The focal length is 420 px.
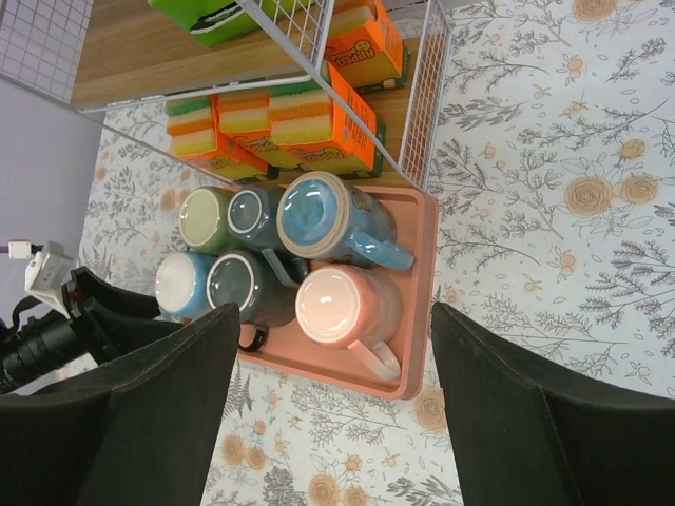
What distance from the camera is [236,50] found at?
29.4cm

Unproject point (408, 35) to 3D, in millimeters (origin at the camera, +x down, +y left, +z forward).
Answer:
(-277, -88, 513)

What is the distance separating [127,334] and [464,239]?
15.23 inches

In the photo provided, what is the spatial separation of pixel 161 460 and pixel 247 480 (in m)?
0.525

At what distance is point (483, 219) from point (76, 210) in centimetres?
81.1

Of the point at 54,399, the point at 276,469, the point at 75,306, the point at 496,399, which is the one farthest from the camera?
the point at 276,469

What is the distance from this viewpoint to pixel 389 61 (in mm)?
450

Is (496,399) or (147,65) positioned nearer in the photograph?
(496,399)

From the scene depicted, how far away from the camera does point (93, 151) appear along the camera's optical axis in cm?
87.4

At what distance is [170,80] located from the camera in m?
0.331

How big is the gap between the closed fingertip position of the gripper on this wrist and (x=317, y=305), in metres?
0.256

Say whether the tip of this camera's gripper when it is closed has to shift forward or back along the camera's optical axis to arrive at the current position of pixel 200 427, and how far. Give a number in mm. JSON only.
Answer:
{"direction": "back", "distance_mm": 41}

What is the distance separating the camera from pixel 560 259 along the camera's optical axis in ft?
1.314

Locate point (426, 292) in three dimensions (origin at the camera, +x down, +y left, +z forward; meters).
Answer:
(0.038, -0.096, 0.448)

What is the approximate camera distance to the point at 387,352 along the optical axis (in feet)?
1.430

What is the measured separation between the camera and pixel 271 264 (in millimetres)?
459

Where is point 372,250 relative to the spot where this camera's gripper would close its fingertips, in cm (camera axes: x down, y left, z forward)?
(-2.6, -3.3, 22.9)

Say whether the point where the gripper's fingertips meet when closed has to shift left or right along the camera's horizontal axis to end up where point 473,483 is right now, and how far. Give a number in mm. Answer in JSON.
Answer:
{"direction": "right", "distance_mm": 35}

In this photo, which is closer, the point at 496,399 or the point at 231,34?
the point at 496,399

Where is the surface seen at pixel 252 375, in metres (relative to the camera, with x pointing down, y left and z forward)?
(0.160, 0.116, 0.561)

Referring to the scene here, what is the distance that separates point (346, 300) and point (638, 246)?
0.885 feet

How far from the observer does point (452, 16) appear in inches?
19.44

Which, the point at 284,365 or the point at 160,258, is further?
the point at 160,258

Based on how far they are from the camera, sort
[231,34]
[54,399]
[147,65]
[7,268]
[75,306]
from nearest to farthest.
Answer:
[54,399] → [231,34] → [147,65] → [75,306] → [7,268]

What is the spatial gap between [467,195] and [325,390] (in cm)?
28.3

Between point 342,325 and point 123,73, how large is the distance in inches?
11.84

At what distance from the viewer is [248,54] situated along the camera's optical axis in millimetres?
288
